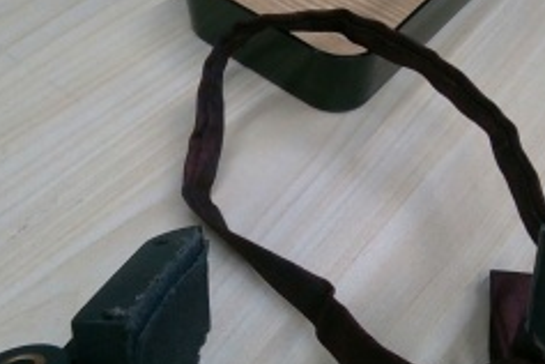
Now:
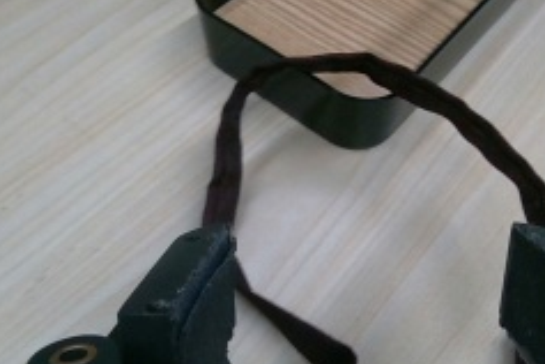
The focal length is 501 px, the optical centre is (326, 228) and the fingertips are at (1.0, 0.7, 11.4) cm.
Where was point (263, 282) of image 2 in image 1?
[244, 229]
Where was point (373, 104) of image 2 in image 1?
[352, 68]
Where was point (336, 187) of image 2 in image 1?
[316, 146]
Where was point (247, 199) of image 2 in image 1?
[228, 156]
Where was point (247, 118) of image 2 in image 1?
[229, 83]
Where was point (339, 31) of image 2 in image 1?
[318, 4]
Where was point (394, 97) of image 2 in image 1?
[372, 55]
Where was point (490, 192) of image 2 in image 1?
[465, 151]
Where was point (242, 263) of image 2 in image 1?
[223, 214]
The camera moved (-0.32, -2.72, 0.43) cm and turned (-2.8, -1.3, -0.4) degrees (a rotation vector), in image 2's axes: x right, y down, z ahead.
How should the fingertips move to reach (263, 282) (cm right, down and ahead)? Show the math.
Same point in image 1: (244, 229)
Lens distortion: small
Without the rotation = (244, 229) rotated by (2.8, 1.3, 0.4) degrees = (256, 204)
Parallax in y = 204 - 282 = -78 px
Pixels from centre = 204 - 228 = -24 px
Depth = (focal length · move down - pixels from centre · move ahead) / parallax = (501 · (-2.72) - (-24) · 0.43) / (-78) = (-1362.72 - (-10.32)) / (-78) = -1352.4 / (-78) = 17.3 cm
Right of the camera = (x - centre x) · depth / focal length = (263 - 326) · 17.3 / 501 = -2.2 cm
Down from the camera = (y - centre y) · depth / focal length = (282 - 228) · 17.3 / 501 = 1.9 cm
From the fingertips = (right, down, depth) - fingertips = (-2.2, 1.9, 17.3) - (1.0, 0.7, 11.4) = (-3.2, 1.2, 5.9) cm
Between the fingers? no
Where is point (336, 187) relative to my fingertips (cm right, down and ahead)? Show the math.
Same point in image 1: (316, 146)
Lens distortion: small
Without the rotation = (316, 146) rotated by (2.8, 1.3, 0.4) degrees = (328, 121)
Parallax in y = 121 - 187 = -66 px
Pixels from centre = 121 - 228 = -107 px
Depth = (focal length · move down - pixels from centre · move ahead) / parallax = (501 · (-2.72) - (-107) · 0.43) / (-66) = (-1362.72 - (-46.01)) / (-66) = -1316.71 / (-66) = 20.0 cm
Right of the camera = (x - centre x) · depth / focal length = (336 - 326) · 20.0 / 501 = 0.4 cm
Down from the camera = (y - centre y) · depth / focal length = (187 - 228) · 20.0 / 501 = -1.6 cm
From the fingertips = (right, down, depth) - fingertips = (0.4, -1.6, 20.0) - (1.0, 0.7, 11.4) = (-0.6, -2.3, 8.6) cm
Between the fingers? no
